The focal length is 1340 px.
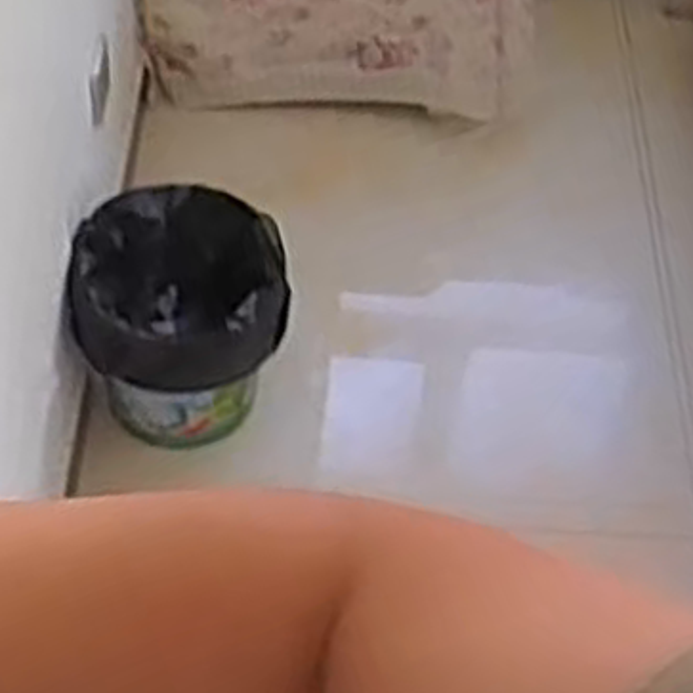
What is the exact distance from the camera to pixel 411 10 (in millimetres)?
1975

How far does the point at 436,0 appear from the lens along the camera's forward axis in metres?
1.96

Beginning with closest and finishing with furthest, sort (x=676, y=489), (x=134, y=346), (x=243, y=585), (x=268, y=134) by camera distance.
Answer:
(x=243, y=585) < (x=134, y=346) < (x=676, y=489) < (x=268, y=134)

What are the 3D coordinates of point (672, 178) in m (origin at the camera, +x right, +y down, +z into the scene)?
(0.499, -0.256, 2.010)

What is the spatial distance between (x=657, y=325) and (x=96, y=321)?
2.777 ft

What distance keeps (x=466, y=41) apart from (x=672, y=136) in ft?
1.15

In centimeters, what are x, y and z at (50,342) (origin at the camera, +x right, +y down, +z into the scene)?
(-33.3, -0.6, 152.8)

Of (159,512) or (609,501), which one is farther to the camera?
(609,501)

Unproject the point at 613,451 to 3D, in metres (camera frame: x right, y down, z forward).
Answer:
(0.406, 0.158, 2.036)

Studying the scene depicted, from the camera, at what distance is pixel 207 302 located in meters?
1.66

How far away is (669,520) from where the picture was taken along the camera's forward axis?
1858 millimetres

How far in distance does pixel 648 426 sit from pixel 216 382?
2.154ft

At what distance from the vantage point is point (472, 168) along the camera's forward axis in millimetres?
2147

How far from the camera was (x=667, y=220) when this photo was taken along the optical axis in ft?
6.54

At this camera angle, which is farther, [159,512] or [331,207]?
[331,207]

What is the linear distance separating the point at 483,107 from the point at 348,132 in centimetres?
24.2

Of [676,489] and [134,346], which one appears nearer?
[134,346]

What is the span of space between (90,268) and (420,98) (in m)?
0.73

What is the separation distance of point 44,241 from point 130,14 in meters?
0.53

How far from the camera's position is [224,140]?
2171mm

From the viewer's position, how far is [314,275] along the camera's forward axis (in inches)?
93.79

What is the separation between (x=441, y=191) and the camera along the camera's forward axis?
7.233 feet

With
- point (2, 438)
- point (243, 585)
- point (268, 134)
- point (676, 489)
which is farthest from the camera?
point (268, 134)
